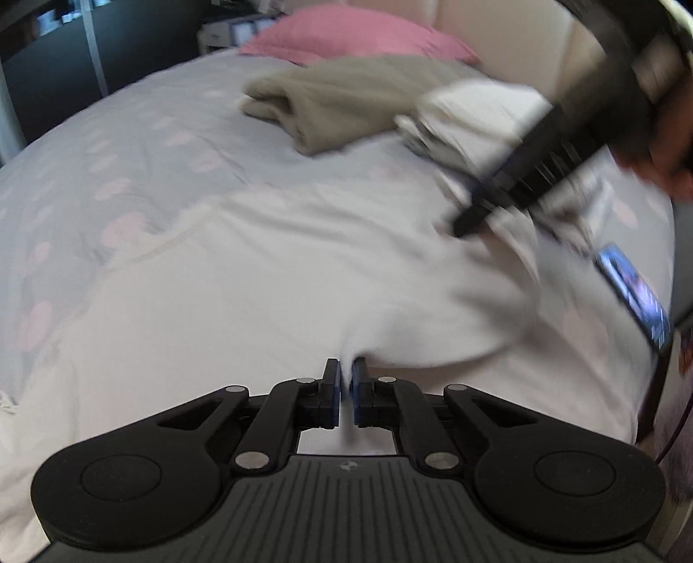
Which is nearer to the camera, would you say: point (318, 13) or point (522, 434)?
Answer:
For point (318, 13) versus point (522, 434), closer to the camera is point (522, 434).
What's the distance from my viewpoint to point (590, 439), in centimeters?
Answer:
Point (590, 439) has a depth from the camera of 5.4 cm.
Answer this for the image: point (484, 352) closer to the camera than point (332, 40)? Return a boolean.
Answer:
true
